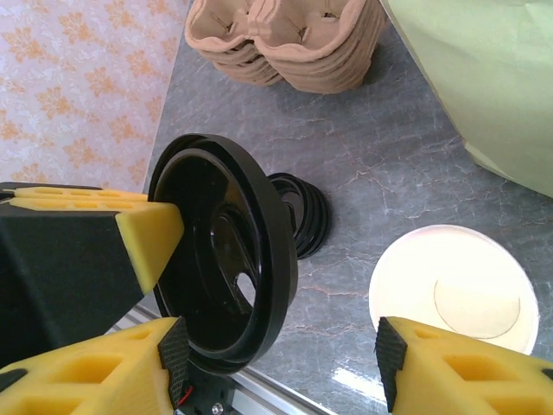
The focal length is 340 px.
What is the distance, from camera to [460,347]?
0.07 m

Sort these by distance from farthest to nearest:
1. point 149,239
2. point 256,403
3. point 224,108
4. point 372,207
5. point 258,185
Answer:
point 224,108, point 256,403, point 372,207, point 149,239, point 258,185

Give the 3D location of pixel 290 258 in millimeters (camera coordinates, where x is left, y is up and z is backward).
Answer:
(-3, -17, -107)

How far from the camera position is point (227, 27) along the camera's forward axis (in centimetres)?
41.5

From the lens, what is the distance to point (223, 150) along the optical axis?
112 millimetres

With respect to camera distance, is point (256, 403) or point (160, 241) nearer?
point (160, 241)

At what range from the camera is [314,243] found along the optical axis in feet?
1.13

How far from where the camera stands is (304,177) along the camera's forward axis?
0.41 m

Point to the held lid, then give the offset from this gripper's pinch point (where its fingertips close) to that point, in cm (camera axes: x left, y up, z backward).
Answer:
(225, 294), offset (2.5, -0.6, -6.0)

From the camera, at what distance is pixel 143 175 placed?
2.394 ft

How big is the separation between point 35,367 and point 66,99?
67.4 cm

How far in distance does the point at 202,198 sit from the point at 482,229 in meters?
0.24

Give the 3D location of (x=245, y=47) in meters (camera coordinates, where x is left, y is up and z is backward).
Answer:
(0.037, 0.169, -0.362)

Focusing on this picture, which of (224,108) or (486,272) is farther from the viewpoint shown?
(224,108)

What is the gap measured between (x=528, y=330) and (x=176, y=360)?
174 mm

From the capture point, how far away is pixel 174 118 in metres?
0.63

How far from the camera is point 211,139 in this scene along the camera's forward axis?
116 mm

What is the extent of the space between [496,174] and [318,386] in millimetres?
260
